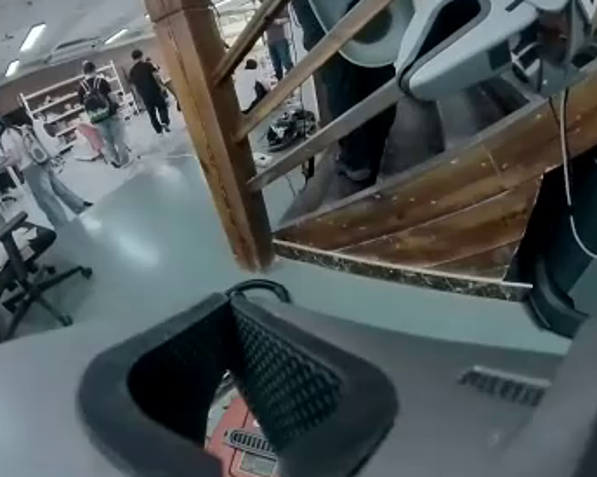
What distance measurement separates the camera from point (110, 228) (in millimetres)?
1742

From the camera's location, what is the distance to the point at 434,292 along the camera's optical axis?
110.9cm

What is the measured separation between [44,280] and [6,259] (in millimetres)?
487

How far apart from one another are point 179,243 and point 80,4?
4224mm

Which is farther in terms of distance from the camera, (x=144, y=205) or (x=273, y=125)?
(x=273, y=125)

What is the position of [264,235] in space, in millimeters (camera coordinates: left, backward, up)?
(152, -1211, 13)

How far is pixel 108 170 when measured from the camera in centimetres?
343.4

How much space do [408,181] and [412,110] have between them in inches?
33.69

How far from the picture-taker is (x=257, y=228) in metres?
1.145

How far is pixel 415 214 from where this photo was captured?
0.917 meters

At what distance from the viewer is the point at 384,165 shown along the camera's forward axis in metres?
1.027

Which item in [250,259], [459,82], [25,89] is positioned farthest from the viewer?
[25,89]

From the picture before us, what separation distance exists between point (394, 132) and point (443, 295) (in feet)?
2.500

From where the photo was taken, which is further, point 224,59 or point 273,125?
point 273,125

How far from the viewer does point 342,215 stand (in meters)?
1.048

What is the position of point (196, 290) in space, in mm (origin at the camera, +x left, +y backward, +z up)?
(485, -1249, -274)

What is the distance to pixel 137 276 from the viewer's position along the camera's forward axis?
4.394ft
